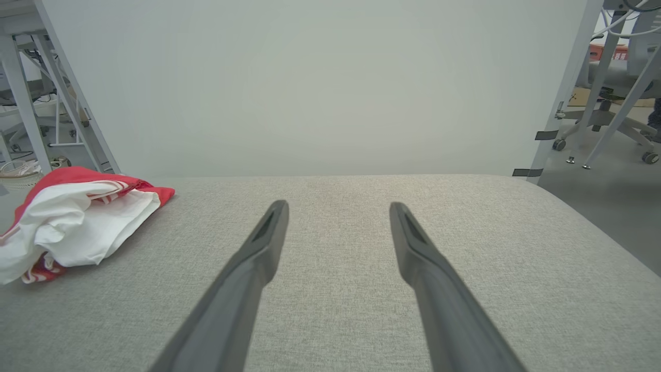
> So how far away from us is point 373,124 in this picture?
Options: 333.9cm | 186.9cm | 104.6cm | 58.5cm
58.5cm
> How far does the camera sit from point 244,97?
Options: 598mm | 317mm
598mm
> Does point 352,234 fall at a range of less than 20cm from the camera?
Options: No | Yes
No
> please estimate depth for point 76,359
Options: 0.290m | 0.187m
0.187m
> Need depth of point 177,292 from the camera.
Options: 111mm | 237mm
237mm
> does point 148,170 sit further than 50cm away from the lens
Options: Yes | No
Yes
